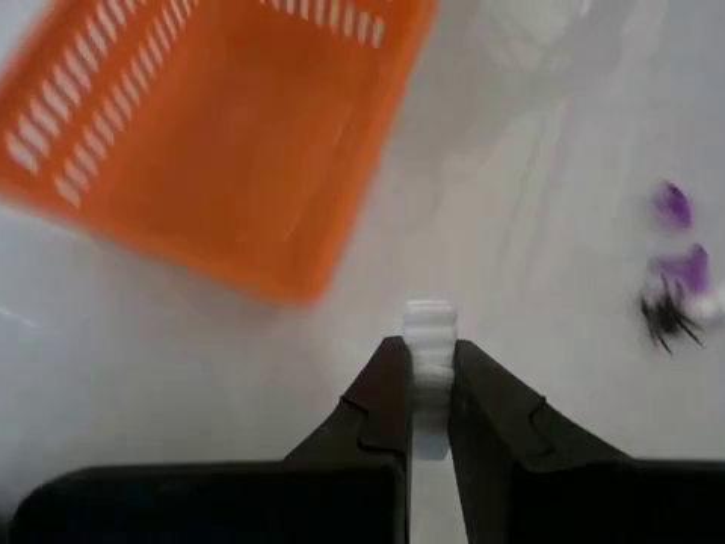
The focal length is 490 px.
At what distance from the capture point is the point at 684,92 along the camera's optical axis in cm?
25.7

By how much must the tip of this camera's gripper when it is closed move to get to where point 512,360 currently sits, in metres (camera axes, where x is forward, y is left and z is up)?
(0.096, -0.049, -0.017)

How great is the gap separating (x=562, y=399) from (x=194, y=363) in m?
0.151

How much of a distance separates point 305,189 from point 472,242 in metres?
0.076

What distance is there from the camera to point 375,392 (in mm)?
78

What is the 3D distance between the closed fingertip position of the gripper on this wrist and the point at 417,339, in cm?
1.0

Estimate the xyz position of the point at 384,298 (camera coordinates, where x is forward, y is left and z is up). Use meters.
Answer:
(0.205, -0.009, -0.011)

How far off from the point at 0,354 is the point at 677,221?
0.970ft

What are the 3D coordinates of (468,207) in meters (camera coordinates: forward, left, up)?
(0.222, -0.049, 0.029)

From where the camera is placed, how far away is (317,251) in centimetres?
15.5

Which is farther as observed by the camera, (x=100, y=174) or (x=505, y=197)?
(x=505, y=197)

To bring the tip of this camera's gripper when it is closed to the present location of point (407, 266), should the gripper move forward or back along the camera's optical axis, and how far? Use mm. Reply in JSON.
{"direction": "forward", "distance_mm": 102}

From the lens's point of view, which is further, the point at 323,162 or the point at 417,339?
the point at 323,162

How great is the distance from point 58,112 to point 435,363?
15.6cm

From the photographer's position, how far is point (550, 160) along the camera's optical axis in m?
0.234

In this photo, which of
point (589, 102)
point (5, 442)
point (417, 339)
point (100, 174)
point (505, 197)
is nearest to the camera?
point (417, 339)

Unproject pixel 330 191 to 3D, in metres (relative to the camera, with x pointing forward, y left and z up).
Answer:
(0.207, 0.013, 0.034)

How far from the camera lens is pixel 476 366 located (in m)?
0.089

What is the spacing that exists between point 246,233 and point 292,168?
3.5cm

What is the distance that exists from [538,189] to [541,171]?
10 millimetres

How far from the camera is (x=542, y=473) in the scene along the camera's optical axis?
0.053 m

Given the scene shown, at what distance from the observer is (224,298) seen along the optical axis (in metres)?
0.197

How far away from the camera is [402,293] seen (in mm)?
207

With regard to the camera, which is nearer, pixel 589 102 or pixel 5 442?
pixel 5 442

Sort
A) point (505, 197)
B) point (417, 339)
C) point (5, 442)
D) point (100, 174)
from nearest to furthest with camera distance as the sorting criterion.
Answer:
point (417, 339) < point (5, 442) < point (100, 174) < point (505, 197)

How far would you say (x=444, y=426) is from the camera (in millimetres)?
91

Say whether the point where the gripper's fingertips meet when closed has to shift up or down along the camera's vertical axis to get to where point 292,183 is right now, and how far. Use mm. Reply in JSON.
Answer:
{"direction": "up", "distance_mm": 58}
